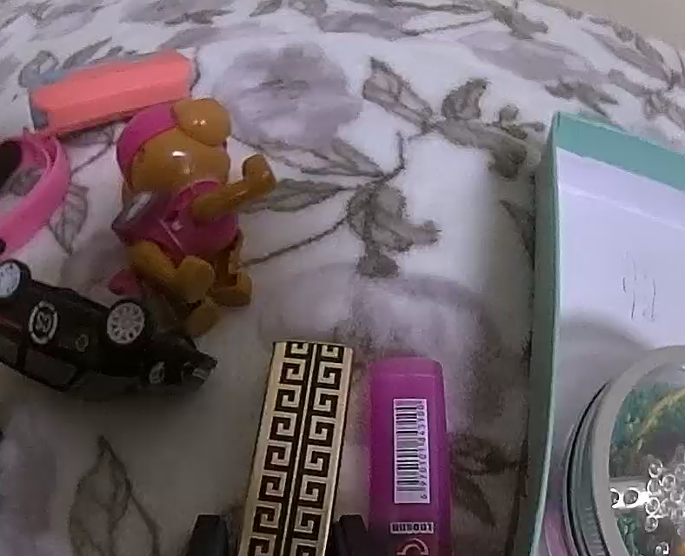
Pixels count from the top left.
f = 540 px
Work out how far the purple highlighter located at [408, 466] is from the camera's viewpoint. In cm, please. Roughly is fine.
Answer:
roughly 12 cm
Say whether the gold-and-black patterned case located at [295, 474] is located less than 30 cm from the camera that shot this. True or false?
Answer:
true
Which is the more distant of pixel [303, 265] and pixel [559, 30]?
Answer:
pixel [559, 30]
